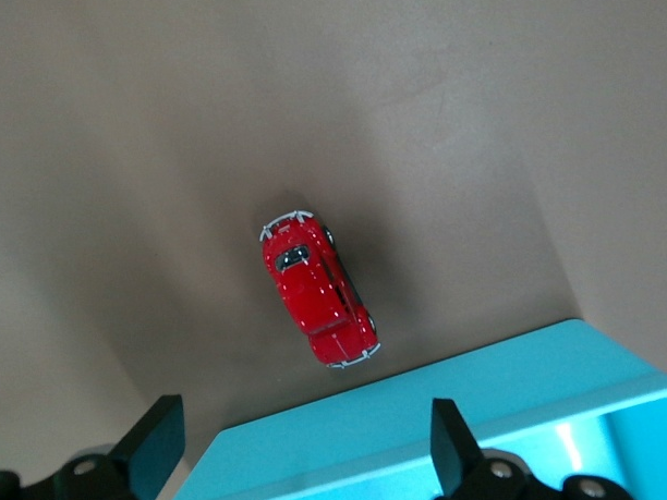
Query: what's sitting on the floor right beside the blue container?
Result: a red toy car
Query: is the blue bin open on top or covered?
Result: The blue bin is open on top.
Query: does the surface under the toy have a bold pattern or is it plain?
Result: It's a plain greyish-beige surface with only soft shadows and faint reflections.
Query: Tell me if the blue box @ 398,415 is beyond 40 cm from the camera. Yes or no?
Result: No.
